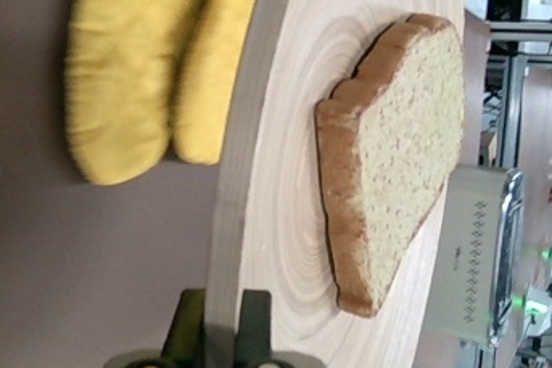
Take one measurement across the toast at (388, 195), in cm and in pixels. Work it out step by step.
Physical span ≈ 10.3 cm
Endpoints: (388, 26), (388, 291)
Apparent span = 291 - 26 = 265 px
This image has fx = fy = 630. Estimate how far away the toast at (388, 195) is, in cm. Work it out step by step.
Distance = focal length * physical span / apparent span = 630 * 10.3 / 265 = 24.5 cm
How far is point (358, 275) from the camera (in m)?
0.227
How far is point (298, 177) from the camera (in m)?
0.199
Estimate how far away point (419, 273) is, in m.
0.330
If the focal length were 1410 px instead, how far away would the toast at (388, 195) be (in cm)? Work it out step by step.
Distance = focal length * physical span / apparent span = 1410 * 10.3 / 265 = 54.8 cm
